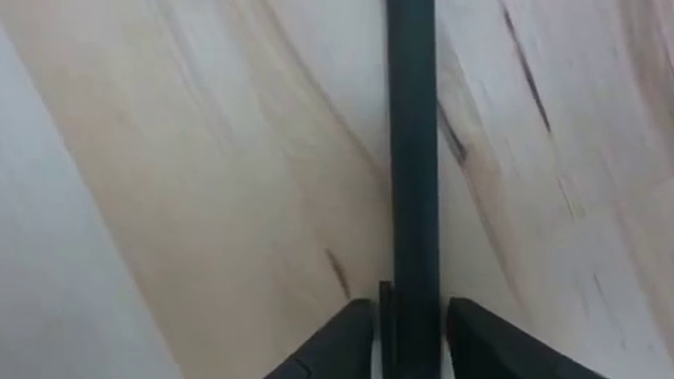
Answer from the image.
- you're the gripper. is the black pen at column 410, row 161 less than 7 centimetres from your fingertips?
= Yes.
